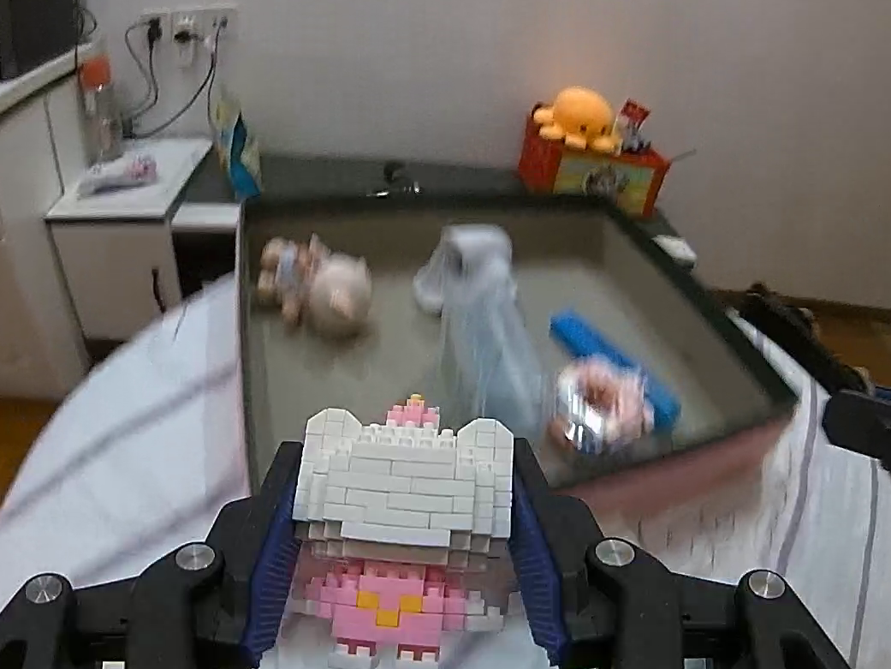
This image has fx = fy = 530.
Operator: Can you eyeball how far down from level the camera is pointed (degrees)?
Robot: 40
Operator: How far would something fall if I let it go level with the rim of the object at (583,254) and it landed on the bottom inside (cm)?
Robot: 5.2
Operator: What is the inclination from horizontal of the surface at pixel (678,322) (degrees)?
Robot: 87
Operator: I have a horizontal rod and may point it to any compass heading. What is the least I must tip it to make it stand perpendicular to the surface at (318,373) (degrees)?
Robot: 90
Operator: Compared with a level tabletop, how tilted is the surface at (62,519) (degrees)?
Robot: 0
